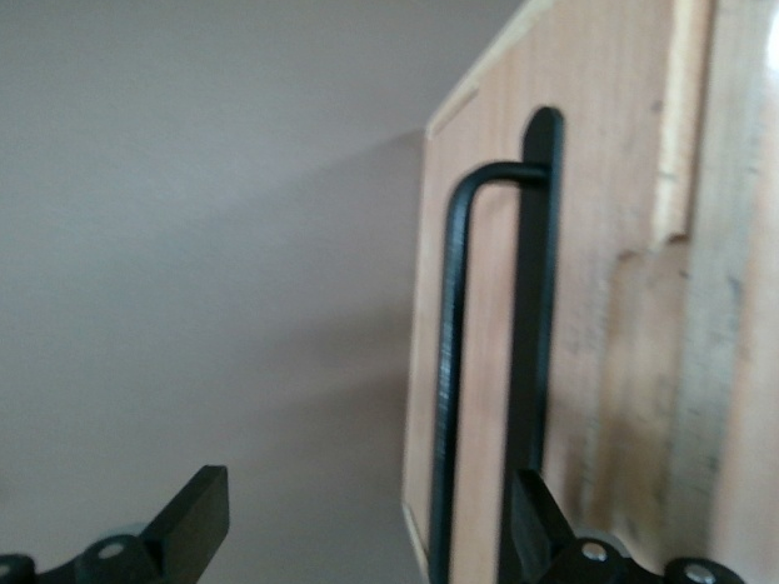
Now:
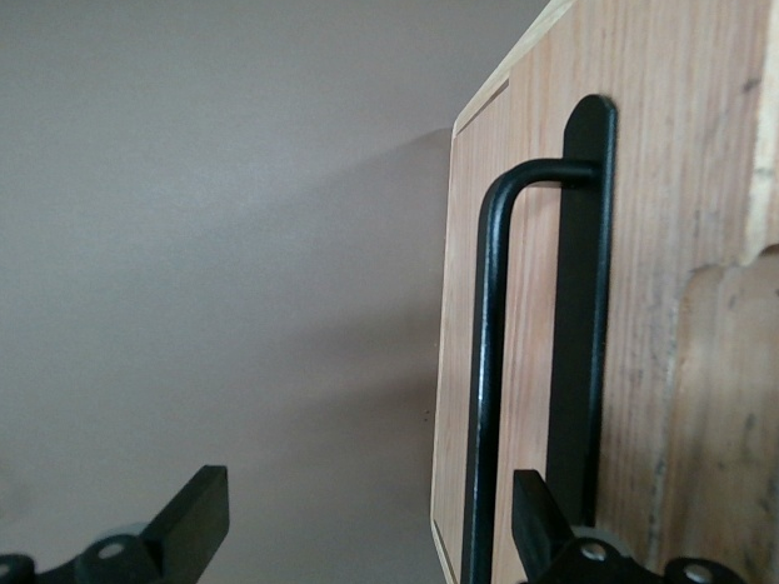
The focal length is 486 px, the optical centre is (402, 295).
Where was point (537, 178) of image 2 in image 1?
[496, 177]
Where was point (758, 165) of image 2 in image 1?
[662, 170]
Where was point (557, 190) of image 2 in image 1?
[516, 189]
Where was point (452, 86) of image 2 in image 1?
[426, 89]
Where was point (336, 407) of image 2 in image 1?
[314, 395]
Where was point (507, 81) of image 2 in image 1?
[476, 90]
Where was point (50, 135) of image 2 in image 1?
[31, 127]
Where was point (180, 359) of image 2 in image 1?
[161, 349]
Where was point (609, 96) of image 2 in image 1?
[558, 108]
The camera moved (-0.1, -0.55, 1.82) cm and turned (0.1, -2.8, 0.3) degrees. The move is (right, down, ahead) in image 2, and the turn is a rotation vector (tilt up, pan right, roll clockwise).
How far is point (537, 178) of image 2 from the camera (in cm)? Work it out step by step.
Same point in image 1: (496, 177)
Lens distortion: small
With the camera's turn undone = (496, 177) rotated by (-0.1, 2.8, -0.3) degrees = (520, 176)
Parallax in x = 520 - 537 = -17 px
Pixels from centre = 520 - 402 = 118 px
Depth = (focal length × move right - pixels from centre × move ahead) / parallax = (486 × (-0.1) - 118 × 1.82) / (-17) = (-48.6 - 214.76) / (-17) = -263.36 / (-17) = 15.5 cm
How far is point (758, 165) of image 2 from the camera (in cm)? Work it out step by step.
Same point in image 1: (662, 170)
Lens distortion: small
With the camera's turn undone = (662, 170) rotated by (-0.1, 2.8, -0.3) degrees = (693, 166)
Parallax in x = 693 - 758 = -65 px
Pixels from centre = 693 - 402 = 291 px
Depth = (focal length × move right - pixels from centre × move ahead) / parallax = (486 × (-0.1) - 291 × 1.82) / (-65) = (-48.6 - 529.62) / (-65) = -578.22 / (-65) = 8.9 cm
